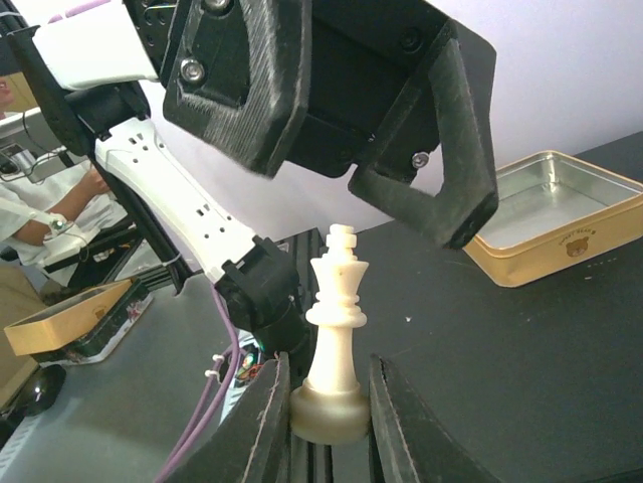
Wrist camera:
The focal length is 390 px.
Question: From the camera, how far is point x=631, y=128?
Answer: 69.7 centimetres

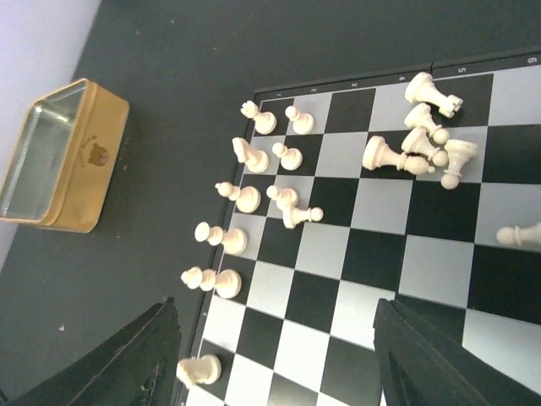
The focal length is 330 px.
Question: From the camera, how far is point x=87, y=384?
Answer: 5.3 centimetres

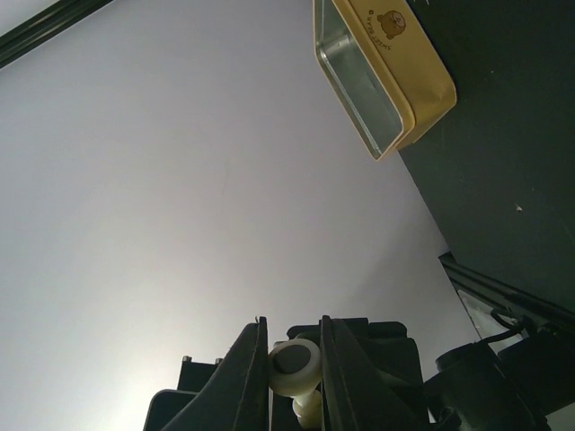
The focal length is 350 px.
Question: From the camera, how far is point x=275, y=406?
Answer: 16.4 centimetres

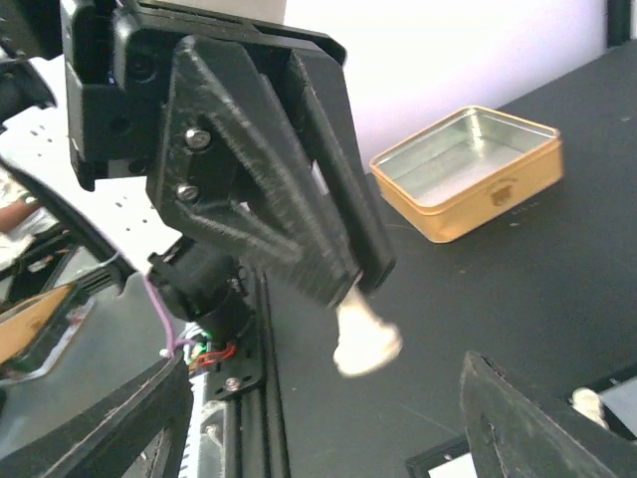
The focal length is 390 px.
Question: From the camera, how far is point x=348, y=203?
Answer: 11.4 centimetres

